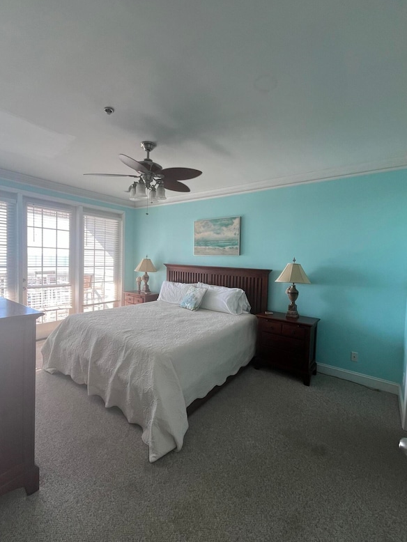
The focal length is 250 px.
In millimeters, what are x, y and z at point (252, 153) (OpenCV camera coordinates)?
(532, -1275, 2728)

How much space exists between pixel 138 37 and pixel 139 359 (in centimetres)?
212

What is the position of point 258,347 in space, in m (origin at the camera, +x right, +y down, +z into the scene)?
(0.72, 1.01, 3.28)

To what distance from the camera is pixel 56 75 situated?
159 centimetres

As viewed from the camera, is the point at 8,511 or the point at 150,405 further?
the point at 150,405

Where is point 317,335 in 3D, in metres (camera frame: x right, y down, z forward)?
(1.49, 0.84, 3.30)

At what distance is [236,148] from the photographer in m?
2.61

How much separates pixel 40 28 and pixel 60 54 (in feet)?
0.52

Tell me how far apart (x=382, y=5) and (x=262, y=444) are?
2.70 meters

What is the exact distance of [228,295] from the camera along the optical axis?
11.8 ft

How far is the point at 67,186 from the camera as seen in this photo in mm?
4183

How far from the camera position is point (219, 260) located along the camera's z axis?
420cm

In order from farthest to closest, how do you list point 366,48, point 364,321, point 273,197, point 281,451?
point 273,197
point 364,321
point 281,451
point 366,48

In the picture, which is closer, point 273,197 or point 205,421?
point 205,421

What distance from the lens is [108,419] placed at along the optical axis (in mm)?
2203

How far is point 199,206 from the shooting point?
4408mm

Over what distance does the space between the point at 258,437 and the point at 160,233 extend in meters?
3.82

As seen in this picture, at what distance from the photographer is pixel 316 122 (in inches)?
81.9

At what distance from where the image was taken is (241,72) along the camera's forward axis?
153 centimetres

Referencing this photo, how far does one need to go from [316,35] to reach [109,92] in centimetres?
130

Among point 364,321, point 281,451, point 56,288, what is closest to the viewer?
point 281,451

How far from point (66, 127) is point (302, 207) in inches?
112

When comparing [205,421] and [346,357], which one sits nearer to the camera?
[205,421]
